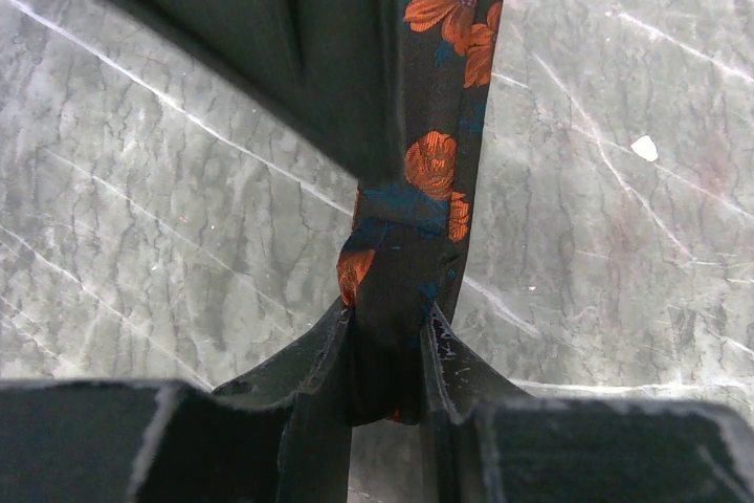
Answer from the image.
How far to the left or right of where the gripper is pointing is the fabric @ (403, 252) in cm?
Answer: About 0.4 centimeters to the right.
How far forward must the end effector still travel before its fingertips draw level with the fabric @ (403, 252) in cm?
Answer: Close to 1.5 centimeters.
